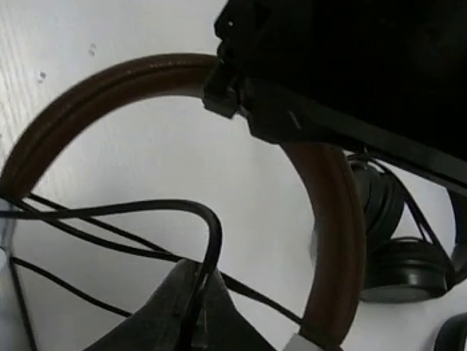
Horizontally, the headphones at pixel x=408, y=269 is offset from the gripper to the right.
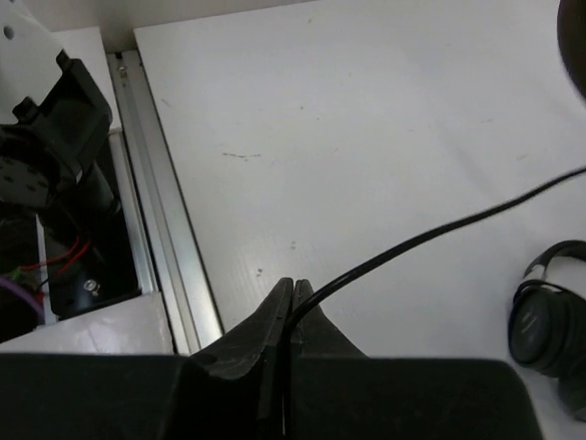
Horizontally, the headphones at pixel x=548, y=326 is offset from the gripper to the right.
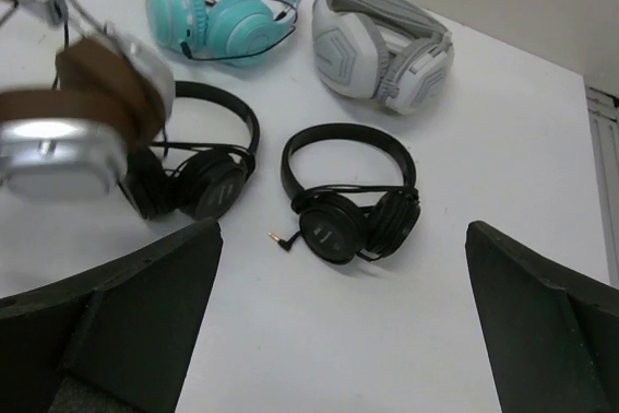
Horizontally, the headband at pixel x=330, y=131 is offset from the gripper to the left.
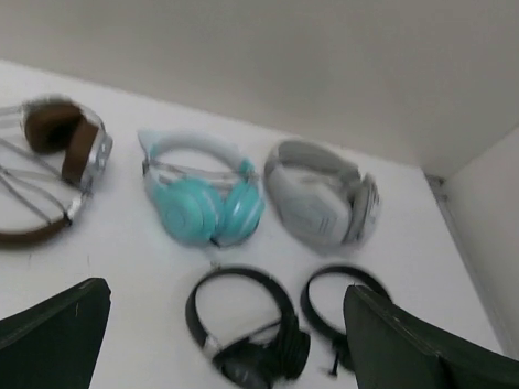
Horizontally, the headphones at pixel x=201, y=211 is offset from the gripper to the left.
